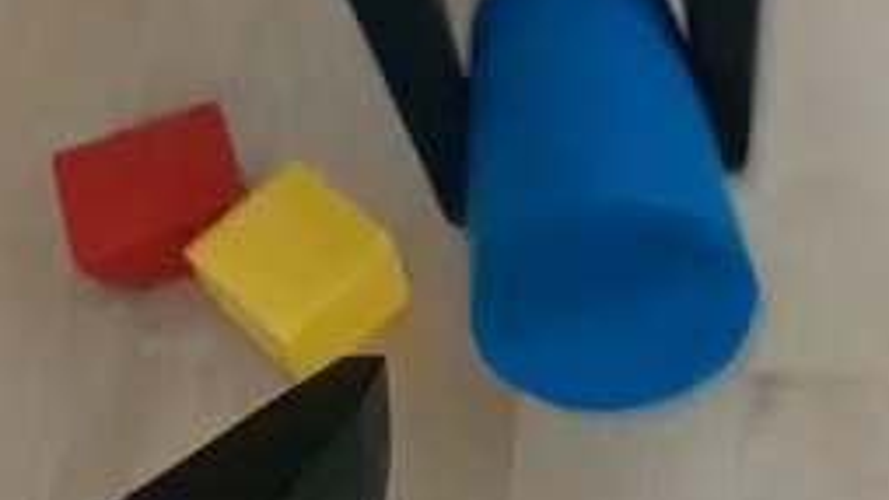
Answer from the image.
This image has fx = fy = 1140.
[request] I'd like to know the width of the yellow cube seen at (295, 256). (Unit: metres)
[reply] 0.037
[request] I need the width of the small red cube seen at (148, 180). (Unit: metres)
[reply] 0.038
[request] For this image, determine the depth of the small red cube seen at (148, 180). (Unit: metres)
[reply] 0.241
